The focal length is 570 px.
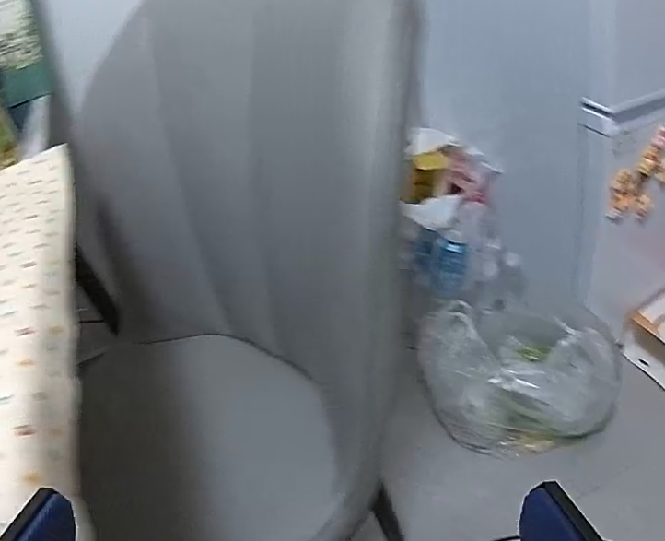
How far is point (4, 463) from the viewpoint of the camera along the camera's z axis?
23.7 centimetres

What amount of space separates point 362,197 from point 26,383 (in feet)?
0.807

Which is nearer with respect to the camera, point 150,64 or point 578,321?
point 150,64

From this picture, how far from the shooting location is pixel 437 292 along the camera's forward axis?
40.88 inches

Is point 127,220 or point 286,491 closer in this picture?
point 286,491

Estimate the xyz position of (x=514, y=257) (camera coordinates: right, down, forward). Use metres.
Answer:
(0.372, -0.031, 1.119)

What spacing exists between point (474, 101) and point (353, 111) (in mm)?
744

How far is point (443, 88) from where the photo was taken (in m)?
1.130

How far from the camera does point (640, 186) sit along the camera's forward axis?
34.24 inches

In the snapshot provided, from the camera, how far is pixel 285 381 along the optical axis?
0.650 metres

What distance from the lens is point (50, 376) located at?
30.7 cm

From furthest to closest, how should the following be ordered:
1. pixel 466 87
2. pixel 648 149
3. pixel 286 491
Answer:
pixel 466 87 → pixel 648 149 → pixel 286 491

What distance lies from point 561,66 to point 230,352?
0.657m

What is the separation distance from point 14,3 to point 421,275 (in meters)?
0.892

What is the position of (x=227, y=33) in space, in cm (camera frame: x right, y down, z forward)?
(-10.7, -25.2, 55.3)

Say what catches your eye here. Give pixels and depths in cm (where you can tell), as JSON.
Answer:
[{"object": "white fridge", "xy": [646, 17], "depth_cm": 69.5}, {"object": "grey chair", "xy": [239, 267], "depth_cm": 65.8}, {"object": "clear plastic sack", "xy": [516, 382]}]

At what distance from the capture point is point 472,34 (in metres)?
0.952

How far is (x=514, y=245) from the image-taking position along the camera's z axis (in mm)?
1129
